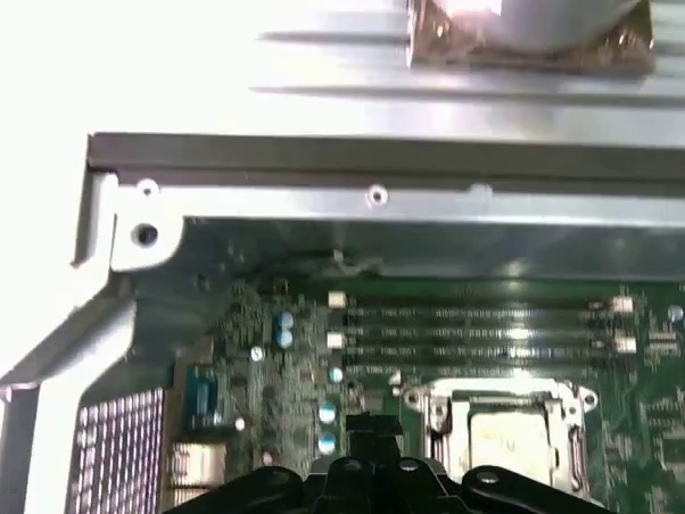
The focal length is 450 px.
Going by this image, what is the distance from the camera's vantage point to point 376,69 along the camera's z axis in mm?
295

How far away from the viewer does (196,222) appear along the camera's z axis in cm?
10.2

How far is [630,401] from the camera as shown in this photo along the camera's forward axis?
0.240m

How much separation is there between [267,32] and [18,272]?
25.5 centimetres

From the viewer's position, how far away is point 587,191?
10.1 centimetres

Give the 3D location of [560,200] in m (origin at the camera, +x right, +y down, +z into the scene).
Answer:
(0.049, -0.013, 0.101)

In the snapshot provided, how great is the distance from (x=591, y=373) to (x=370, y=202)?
207mm

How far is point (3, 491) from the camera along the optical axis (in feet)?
0.332

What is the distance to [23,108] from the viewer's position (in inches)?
10.78

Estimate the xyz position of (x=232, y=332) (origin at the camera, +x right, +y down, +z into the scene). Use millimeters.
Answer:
(-60, 41, 244)

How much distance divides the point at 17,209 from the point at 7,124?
0.754ft

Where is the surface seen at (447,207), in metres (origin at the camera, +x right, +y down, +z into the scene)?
(0.023, -0.011, 0.100)

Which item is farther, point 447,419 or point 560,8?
point 560,8

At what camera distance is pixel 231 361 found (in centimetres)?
24.1

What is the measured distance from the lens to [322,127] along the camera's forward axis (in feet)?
0.930

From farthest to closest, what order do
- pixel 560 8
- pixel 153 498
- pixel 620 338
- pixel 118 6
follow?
pixel 118 6 > pixel 560 8 > pixel 620 338 > pixel 153 498

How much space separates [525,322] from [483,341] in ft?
0.086

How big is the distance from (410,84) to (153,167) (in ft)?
0.760

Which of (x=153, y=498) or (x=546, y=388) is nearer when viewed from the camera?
(x=153, y=498)

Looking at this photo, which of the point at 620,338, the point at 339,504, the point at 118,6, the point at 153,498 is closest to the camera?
the point at 339,504

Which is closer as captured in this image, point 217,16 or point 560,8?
point 560,8

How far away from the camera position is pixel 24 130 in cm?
27.1

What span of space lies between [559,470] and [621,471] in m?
0.038
